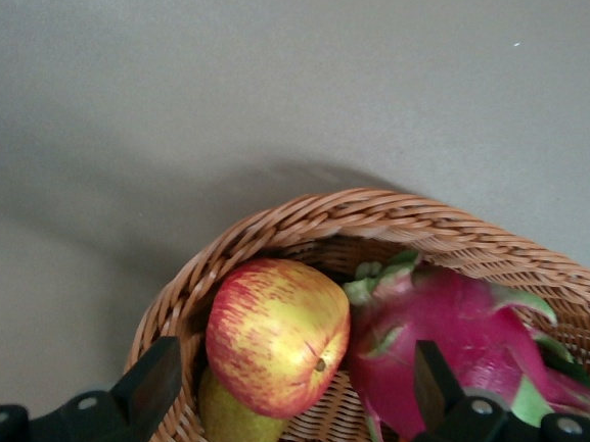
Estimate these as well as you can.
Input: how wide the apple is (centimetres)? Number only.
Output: 6.7
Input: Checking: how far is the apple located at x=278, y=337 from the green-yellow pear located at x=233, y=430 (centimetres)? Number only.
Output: 8.8
